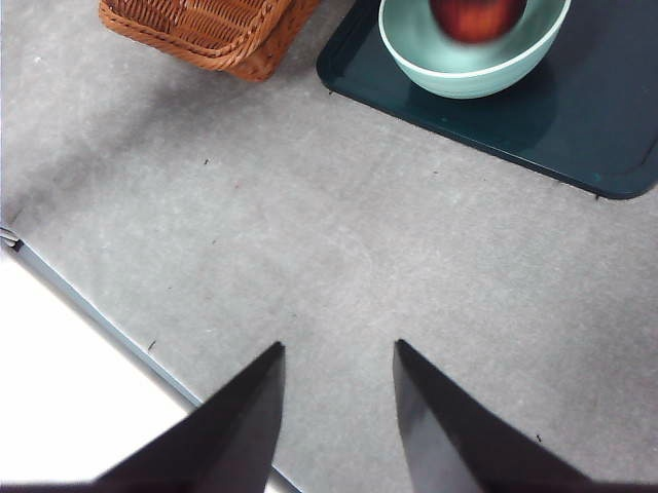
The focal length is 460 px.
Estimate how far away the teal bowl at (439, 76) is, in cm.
28.2
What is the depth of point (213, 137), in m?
0.411
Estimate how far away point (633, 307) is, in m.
0.266
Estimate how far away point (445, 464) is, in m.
0.080
